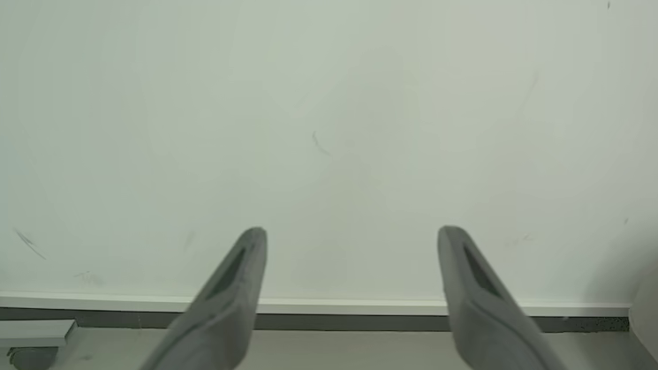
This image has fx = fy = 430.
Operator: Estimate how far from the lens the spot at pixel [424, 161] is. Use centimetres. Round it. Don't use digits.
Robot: Sixty-four centimetres
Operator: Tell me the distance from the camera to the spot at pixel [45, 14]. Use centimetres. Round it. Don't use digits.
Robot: Fifty-six centimetres
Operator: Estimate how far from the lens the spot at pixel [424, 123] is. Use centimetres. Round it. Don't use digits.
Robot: Sixty-two centimetres
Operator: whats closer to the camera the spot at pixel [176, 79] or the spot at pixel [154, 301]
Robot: The spot at pixel [176, 79]
